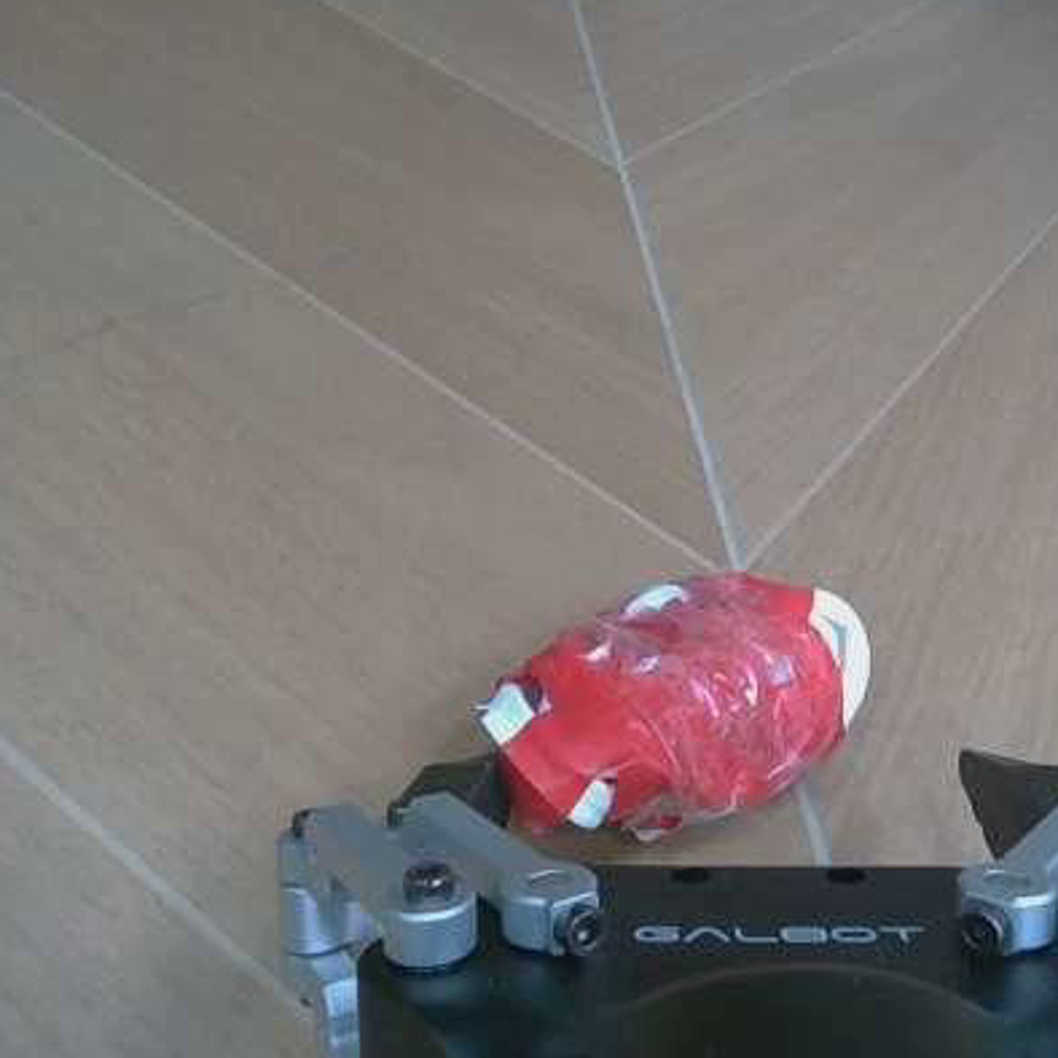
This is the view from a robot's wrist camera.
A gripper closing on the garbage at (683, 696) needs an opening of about 4.7 centimetres.
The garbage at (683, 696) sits 19.3 centimetres from the camera.
